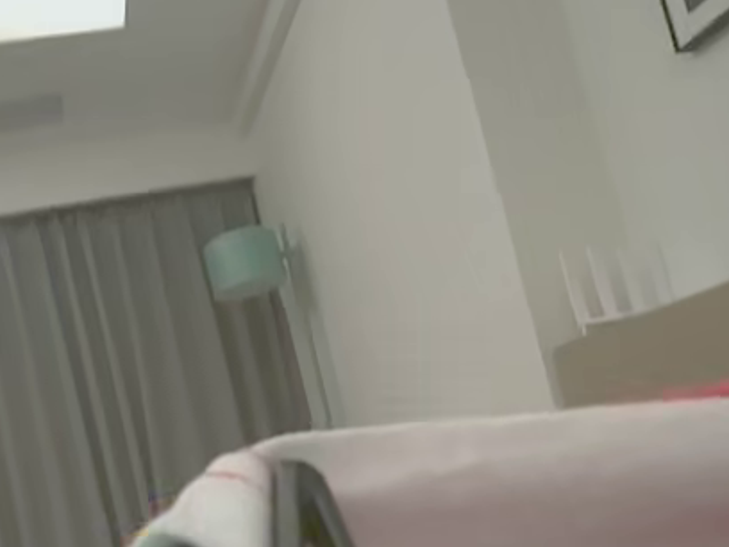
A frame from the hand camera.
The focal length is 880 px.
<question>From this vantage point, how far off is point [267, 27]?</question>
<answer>3.24 m</answer>
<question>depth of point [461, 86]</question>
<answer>2.08 m</answer>
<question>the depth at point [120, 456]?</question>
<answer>3.42 m</answer>
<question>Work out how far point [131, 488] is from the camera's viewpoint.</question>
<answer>3.40 m</answer>
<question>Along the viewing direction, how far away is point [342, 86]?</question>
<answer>2.77 m</answer>
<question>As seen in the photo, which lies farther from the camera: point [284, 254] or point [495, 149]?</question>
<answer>Point [284, 254]</answer>
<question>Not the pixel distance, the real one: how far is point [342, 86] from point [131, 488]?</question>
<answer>1.78 m</answer>
